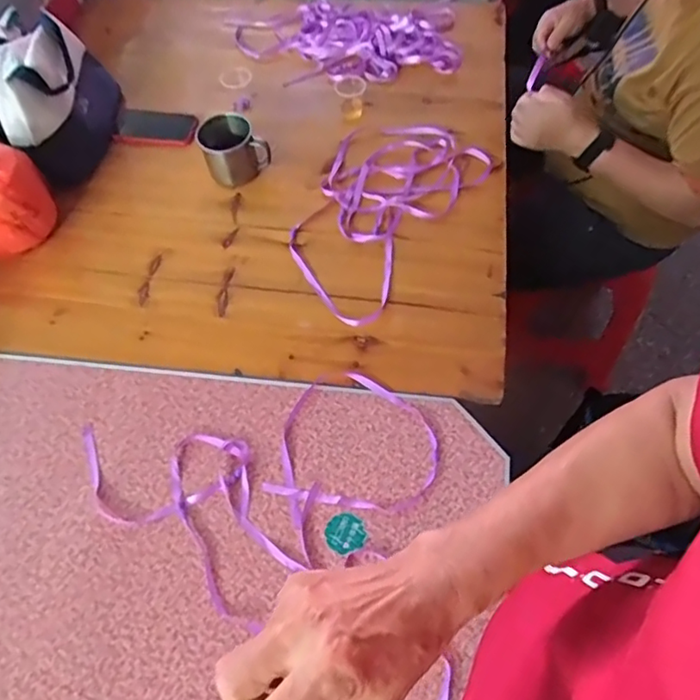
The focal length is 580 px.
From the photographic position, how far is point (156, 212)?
0.901 metres

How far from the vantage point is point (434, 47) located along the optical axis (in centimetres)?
104.9

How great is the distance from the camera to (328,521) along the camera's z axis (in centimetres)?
66.1

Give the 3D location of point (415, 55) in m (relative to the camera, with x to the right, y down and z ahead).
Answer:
(0.116, -0.527, 1.035)

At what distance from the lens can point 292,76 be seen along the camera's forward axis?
1.045m

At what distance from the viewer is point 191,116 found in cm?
97.8

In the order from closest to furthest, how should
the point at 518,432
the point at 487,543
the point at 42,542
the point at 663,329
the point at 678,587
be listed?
the point at 678,587
the point at 487,543
the point at 42,542
the point at 518,432
the point at 663,329

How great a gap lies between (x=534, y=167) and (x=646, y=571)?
0.801 meters

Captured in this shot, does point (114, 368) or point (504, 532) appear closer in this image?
point (504, 532)

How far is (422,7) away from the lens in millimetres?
1172

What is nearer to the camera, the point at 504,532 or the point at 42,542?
the point at 504,532

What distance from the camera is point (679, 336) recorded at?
1.519m

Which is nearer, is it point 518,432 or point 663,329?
point 518,432

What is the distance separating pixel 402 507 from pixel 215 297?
38.3cm

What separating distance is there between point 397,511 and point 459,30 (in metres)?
0.953

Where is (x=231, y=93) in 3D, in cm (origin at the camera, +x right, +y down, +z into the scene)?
(-20.6, -44.5, 100.5)

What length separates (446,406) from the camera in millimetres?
716

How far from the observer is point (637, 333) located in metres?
1.549

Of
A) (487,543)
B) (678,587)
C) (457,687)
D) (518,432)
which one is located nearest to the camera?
(678,587)

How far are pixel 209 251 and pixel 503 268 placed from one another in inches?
16.73

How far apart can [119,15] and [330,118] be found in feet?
1.813

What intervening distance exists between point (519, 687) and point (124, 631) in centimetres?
42.3

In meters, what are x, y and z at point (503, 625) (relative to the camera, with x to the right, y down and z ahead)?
(0.120, 0.215, 0.453)
